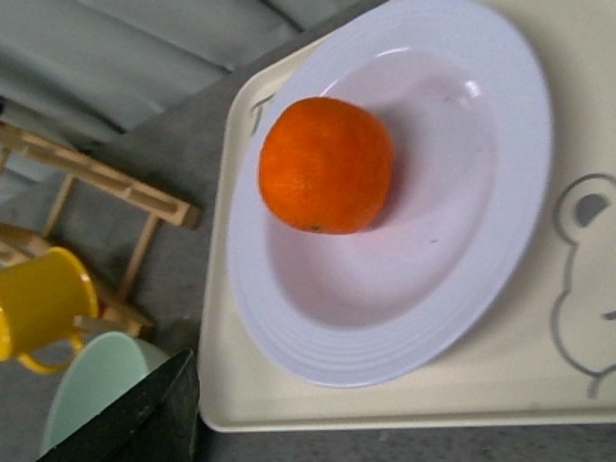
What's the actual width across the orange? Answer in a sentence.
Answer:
The real width of the orange is roughly 70 millimeters.
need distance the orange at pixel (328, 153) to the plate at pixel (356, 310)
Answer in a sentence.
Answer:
From the orange at pixel (328, 153) to the plate at pixel (356, 310) it is 90 millimeters.
